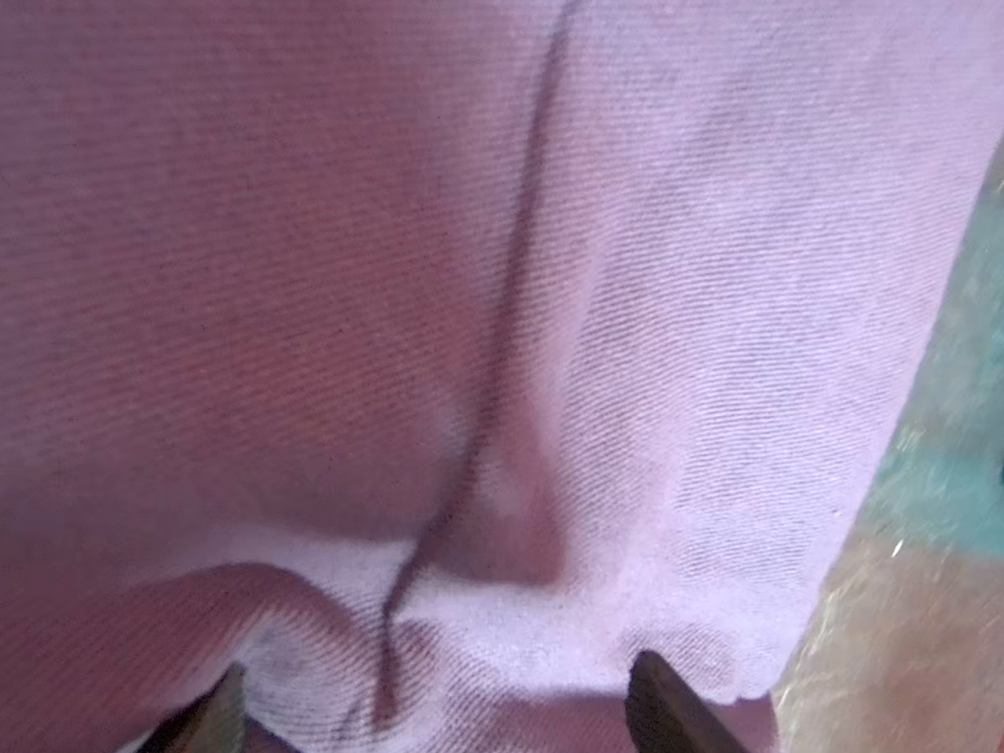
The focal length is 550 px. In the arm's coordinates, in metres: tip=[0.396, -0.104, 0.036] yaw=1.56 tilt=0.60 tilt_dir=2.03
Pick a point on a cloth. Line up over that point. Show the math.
Cloth: at (308, 285)
Where the gripper would land: (390, 623)
Gap right in the picture ~ -0.013 m
Gap up in the picture ~ 0.063 m
Picture right, in the arm's axes = (cos(yaw), sin(yaw)) = (cos(1.56), sin(1.56)) = (0.011, 1.000)
Picture up, in the arm's axes = (-sin(yaw), cos(yaw)) = (-1.000, 0.011)
Move = gap right * picture right + gap up * picture up = -0.013 * (0.011, 1.000) + 0.063 * (-1.000, 0.011) = (-0.063, -0.012) m
New position = tip + move = (0.396, -0.104) + (-0.063, -0.012) = (0.333, -0.116) m
Distance to move = sqrt((-0.063)**2 + (-0.012)**2) = 0.064 m
Lined up before moving (within 0.02 m)? 0.064 >= 0.02, so no
